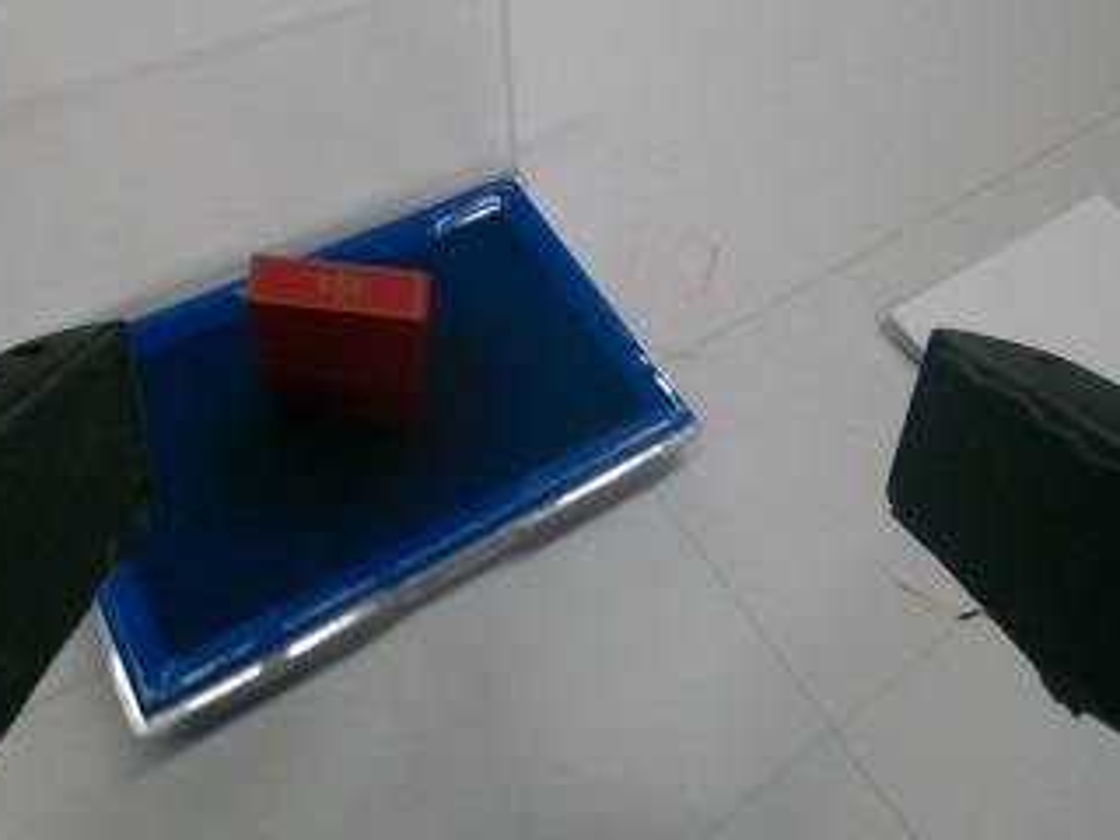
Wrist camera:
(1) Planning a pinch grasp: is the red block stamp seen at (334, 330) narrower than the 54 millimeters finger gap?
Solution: Yes
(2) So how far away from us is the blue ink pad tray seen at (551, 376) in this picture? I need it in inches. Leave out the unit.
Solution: 7.1
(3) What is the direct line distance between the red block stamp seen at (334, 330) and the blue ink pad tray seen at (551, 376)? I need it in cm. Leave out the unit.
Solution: 6.0
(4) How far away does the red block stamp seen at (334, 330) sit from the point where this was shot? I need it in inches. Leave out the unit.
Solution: 5.5
